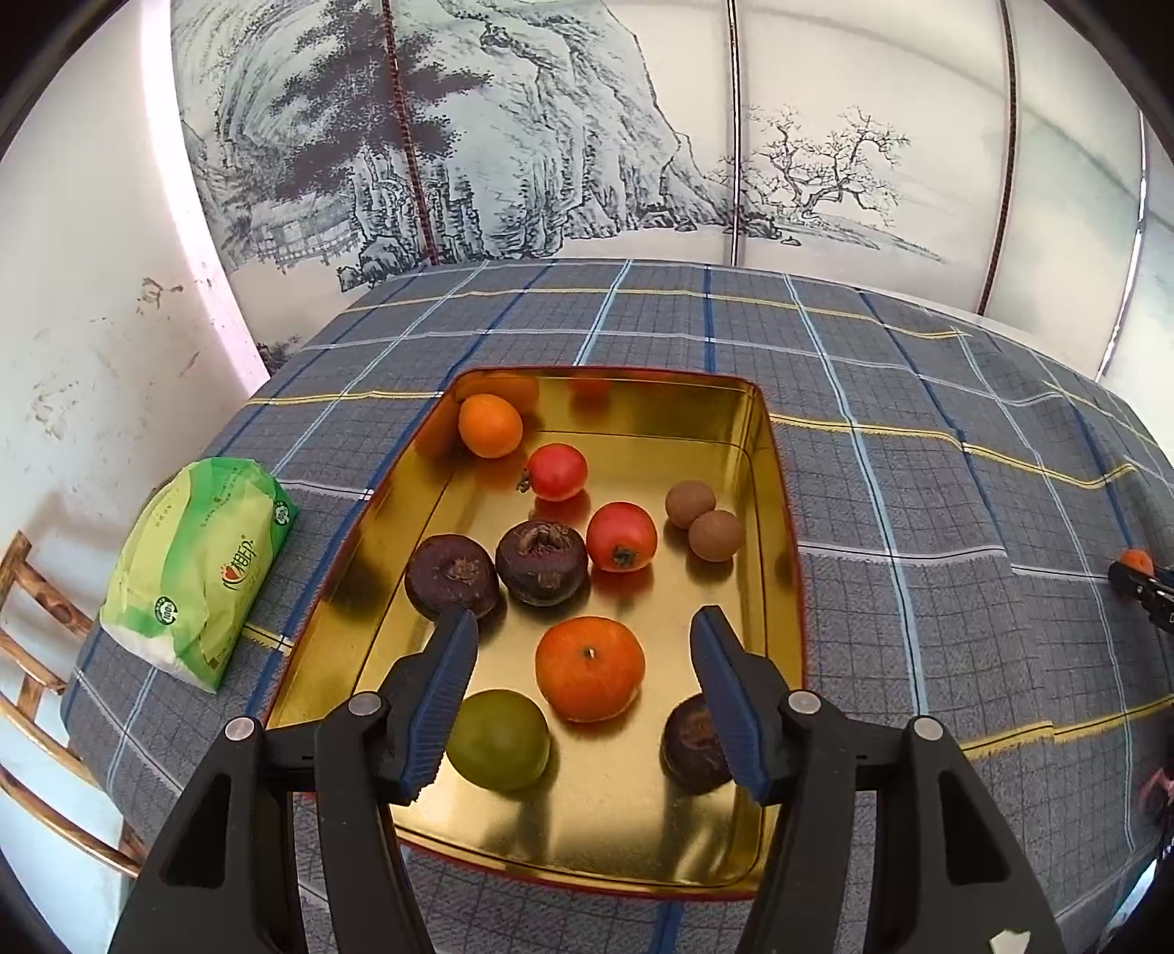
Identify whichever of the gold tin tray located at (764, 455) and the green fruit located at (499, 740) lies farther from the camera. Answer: I think the gold tin tray.
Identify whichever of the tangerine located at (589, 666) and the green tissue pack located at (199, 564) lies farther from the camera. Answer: I think the green tissue pack.
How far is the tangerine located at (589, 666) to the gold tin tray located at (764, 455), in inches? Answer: 5.2 in or so.
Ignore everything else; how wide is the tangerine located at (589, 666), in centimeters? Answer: I'd put it at 3.9 cm.
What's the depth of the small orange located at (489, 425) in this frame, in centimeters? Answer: Maybe 25.2 cm.
